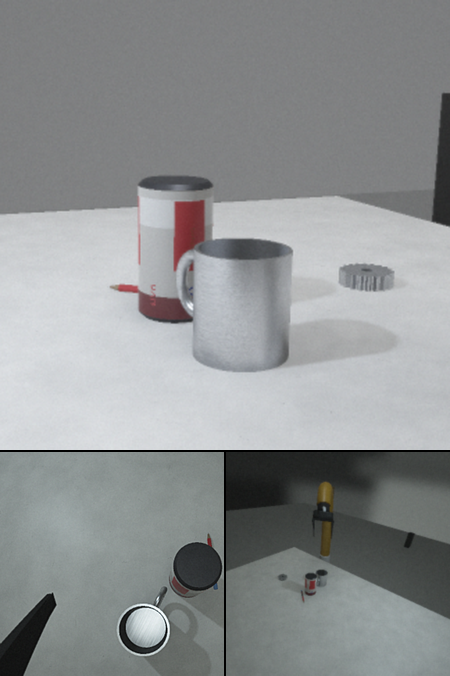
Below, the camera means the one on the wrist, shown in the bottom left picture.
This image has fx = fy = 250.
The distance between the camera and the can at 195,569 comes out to 0.305 m.
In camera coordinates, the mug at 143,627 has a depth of 0.414 m.
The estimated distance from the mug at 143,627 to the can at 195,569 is 0.159 m.
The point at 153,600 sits 0.426 m from the camera.
